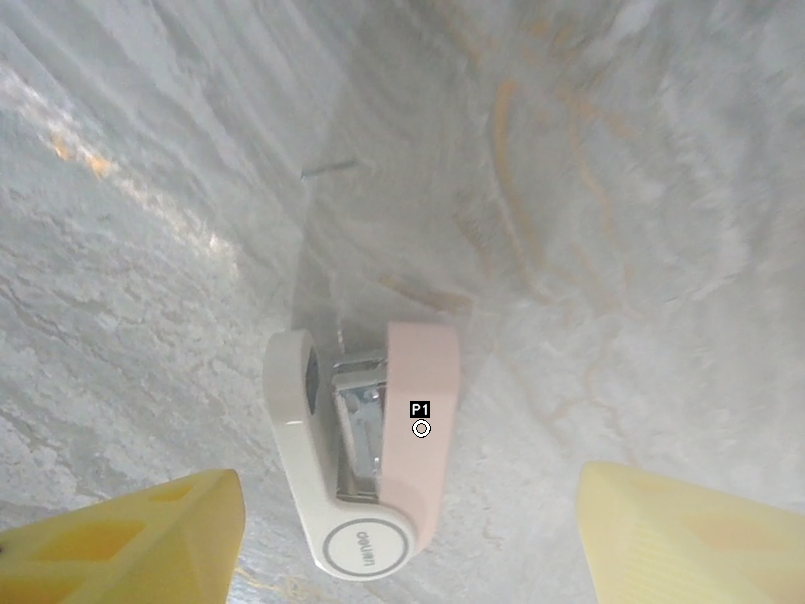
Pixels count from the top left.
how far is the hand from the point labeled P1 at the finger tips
1.7 cm
